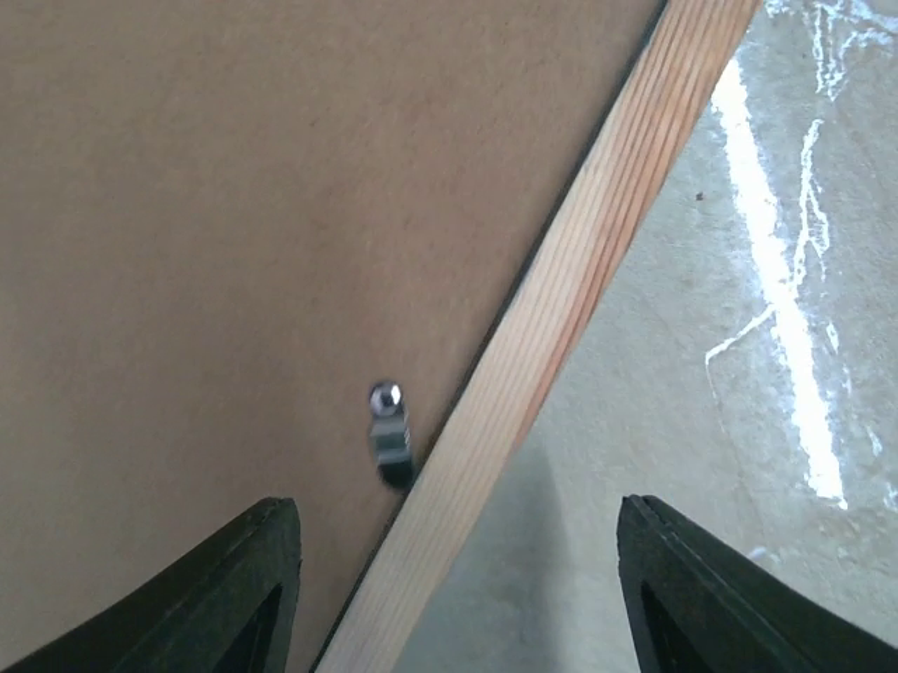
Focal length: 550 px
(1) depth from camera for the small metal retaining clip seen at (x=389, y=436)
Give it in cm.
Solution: 12.7 centimetres.
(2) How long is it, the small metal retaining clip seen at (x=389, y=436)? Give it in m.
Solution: 0.025 metres.
